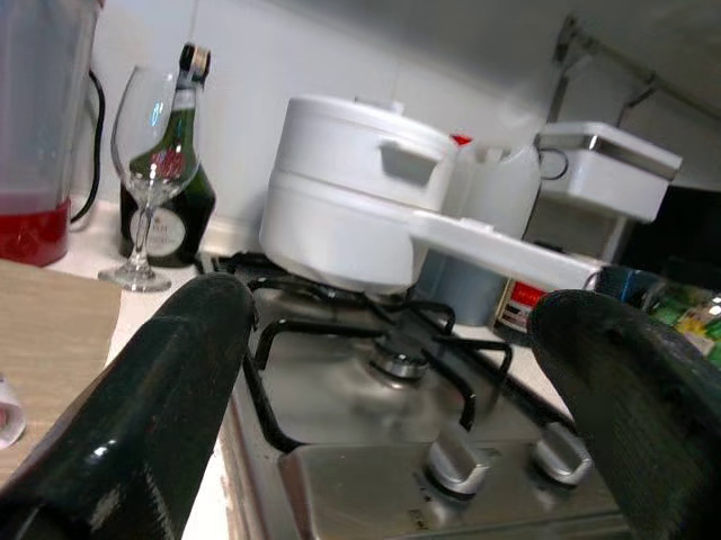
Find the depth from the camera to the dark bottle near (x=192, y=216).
The camera is 48.8 cm from the dark bottle near (x=192, y=216).
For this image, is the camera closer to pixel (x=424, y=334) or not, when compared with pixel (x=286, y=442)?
No
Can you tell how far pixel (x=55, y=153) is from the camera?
The depth is 38.8 cm.
